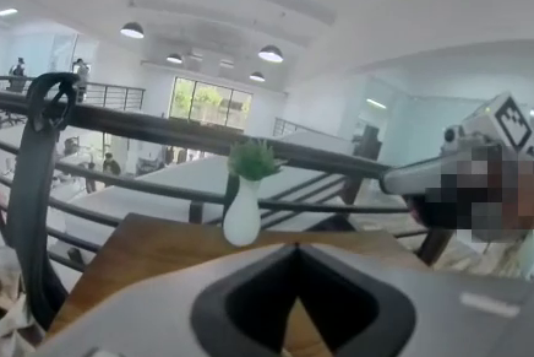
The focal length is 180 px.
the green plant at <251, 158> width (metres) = 0.122
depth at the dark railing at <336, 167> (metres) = 0.707
